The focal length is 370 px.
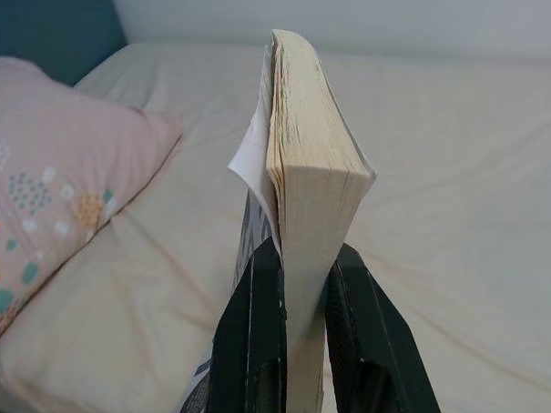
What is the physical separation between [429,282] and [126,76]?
82.6cm

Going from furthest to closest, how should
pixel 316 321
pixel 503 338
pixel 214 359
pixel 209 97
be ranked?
pixel 209 97
pixel 503 338
pixel 316 321
pixel 214 359

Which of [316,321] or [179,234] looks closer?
[316,321]

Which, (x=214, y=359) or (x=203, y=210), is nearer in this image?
(x=214, y=359)

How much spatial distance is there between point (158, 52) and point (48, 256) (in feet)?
2.16

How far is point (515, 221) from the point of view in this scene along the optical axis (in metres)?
0.54

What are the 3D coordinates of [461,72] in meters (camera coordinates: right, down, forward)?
(0.415, -0.300, 0.820)

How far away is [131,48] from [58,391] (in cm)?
87.4

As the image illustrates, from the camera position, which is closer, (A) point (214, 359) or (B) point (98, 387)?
(A) point (214, 359)

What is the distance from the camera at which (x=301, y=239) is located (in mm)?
81

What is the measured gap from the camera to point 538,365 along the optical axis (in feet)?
1.32

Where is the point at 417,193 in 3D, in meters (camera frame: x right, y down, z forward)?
(0.223, -0.021, 0.582)

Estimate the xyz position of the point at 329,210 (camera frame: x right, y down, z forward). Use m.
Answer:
(0.011, 0.001, 0.079)

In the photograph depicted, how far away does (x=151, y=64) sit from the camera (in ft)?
3.06

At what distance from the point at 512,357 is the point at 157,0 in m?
1.05

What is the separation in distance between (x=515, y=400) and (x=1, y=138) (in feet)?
2.42

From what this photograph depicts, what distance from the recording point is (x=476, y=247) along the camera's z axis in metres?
0.51

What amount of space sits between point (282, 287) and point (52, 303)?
0.54 metres

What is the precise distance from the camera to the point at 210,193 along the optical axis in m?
0.62

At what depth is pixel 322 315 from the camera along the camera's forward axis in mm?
91

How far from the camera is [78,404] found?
0.43 meters

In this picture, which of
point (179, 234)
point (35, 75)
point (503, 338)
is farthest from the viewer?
point (35, 75)

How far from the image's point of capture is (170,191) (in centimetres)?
63.3
